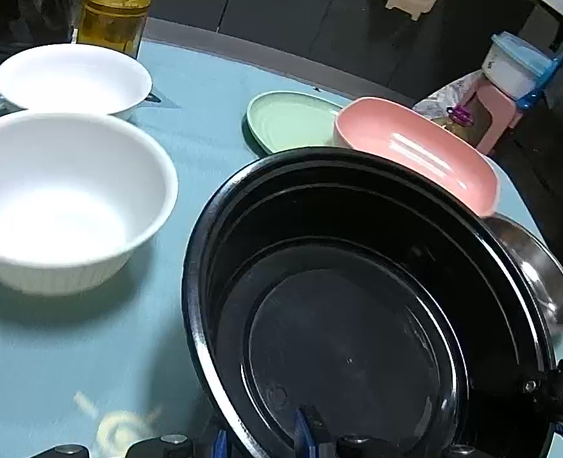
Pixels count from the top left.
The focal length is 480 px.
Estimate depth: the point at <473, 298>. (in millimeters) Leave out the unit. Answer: 219
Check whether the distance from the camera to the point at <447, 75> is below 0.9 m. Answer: no
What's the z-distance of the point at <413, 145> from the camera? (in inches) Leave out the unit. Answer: 16.6
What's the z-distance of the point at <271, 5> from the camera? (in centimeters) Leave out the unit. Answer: 158.7
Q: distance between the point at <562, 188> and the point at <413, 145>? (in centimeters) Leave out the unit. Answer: 82.3
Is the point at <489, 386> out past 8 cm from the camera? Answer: yes
